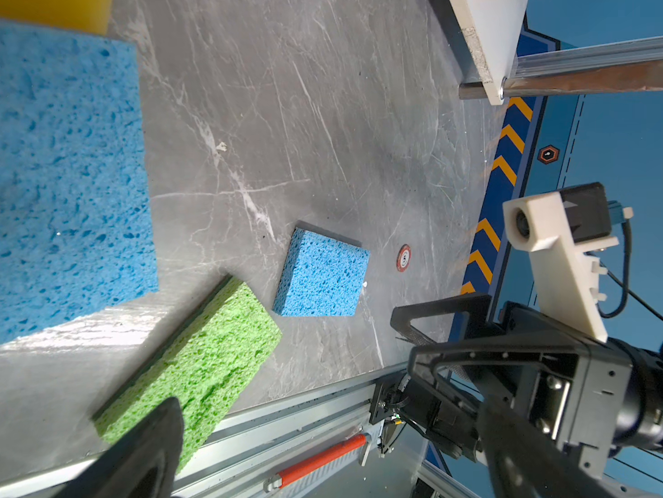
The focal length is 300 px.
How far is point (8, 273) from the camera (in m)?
0.125
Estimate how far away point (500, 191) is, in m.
0.801
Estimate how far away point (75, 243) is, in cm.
13.7
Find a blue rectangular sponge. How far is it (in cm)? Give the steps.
Position in the image: (30, 231)
Edges: (9, 23), (39, 330)
Apparent size = sqrt((39 - 9)^2 + (330 - 23)^2) = 308 px
Actual size ≈ 11.9 cm
Depth = focal length * actual size / apparent size = 300 * 11.9 / 308 = 11.6 cm
